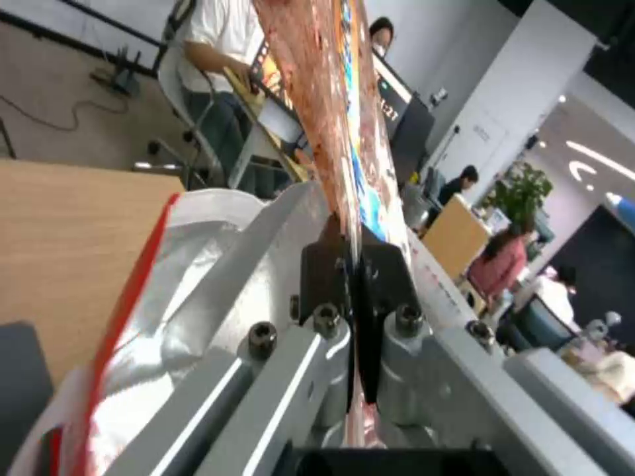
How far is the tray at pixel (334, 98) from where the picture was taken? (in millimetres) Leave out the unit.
128
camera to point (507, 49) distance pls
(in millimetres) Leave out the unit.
4665
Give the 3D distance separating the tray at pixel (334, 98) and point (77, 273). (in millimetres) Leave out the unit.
497
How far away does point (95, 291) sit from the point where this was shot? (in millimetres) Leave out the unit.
468
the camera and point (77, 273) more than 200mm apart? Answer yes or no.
Yes.
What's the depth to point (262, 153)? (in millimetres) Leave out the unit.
1464
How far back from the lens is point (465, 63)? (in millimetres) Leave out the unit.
5104
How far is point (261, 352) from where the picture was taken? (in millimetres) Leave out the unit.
92
